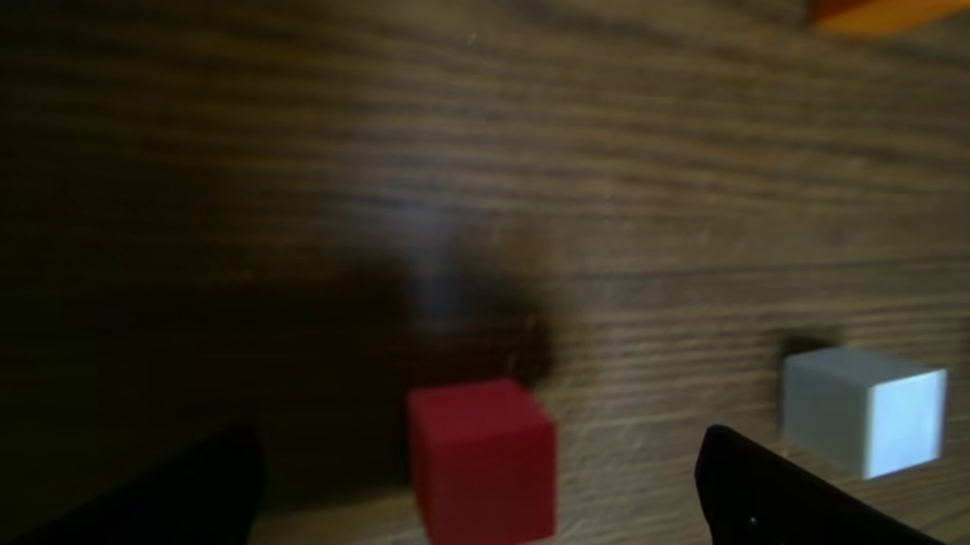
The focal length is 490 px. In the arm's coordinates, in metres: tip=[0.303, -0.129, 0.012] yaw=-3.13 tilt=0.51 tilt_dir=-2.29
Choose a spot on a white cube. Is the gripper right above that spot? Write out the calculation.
White cube: pixel (864, 409)
Where the gripper would land: (475, 455)
Offset right in the picture ≈ 0.105 m
Offset up in the picture ≈ -0.002 m
Picture right, in the arm's axes = (cos(yaw), sin(yaw)) = (cos(-3.13), sin(-3.13)) = (-1.000, -0.012)
Picture up, in the arm's axes = (-sin(yaw), cos(yaw)) = (0.012, -1.000)
Move = offset right × picture right + offset up × picture up = 0.105 × (-1.000, -0.012) + (-0.002) × (0.012, -1.000) = (-0.105, 0.001) m
Goal = tip + move = (0.303, -0.129) + (-0.105, 0.001) = (0.198, -0.128) m
Length of the move = √((-0.105)² + 0.001²) = 0.105 m
Lined up (within 0.02 m)? 0.105 ≥ 0.02, so no
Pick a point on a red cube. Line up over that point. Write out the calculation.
Red cube: pixel (481, 457)
Where the gripper would land: (475, 455)
Offset right in the picture ≈ 0.000 m
Offset up in the picture ≈ 0.001 m
Picture right, in the arm's axes = (cos(yaw), sin(yaw)) = (cos(-3.13), sin(-3.13)) = (-1.000, -0.012)
Picture up, in the arm's axes = (-sin(yaw), cos(yaw)) = (0.012, -1.000)
Move = offset right × picture right + offset up × picture up = 0.000 × (-1.000, -0.012) + 0.001 × (0.012, -1.000) = (0.000, -0.001) m
Goal = tip + move = (0.303, -0.129) + (0.000, -0.001) = (0.303, -0.130) m
Length of the move = √(0.000² + (-0.001)²) = 0.001 m
Lined up already (within 0.02 m)? 0.001 < 0.02, so yes
